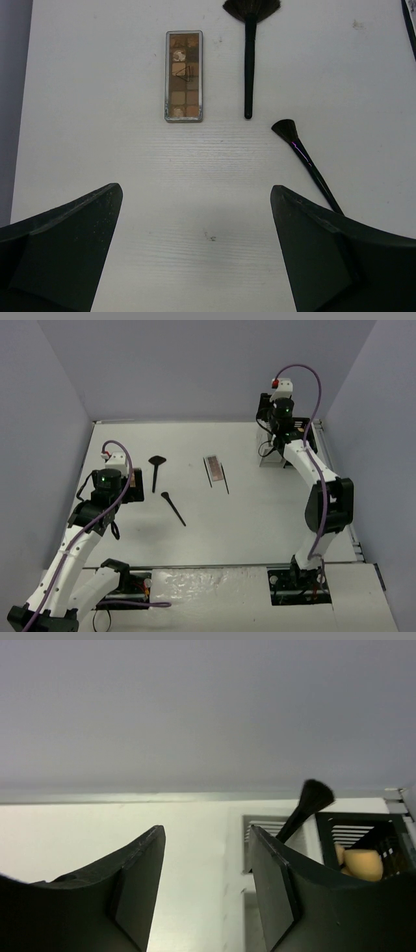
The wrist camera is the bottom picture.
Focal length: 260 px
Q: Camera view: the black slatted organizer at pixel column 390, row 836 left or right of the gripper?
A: right
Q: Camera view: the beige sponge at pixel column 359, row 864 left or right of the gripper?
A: right
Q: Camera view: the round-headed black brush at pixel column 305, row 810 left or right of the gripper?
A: right
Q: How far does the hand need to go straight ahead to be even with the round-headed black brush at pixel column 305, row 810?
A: 98 millimeters
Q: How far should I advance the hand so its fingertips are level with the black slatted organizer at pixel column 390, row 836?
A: 85 millimeters
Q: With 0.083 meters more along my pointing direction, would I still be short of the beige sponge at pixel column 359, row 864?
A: no
